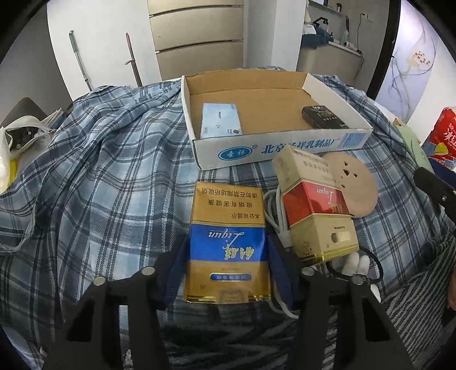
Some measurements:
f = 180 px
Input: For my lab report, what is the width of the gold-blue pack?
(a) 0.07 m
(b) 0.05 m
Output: (b) 0.05 m
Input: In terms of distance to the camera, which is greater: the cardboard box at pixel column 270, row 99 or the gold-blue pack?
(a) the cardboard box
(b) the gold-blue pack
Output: (a) the cardboard box
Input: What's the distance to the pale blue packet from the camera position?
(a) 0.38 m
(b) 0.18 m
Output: (b) 0.18 m
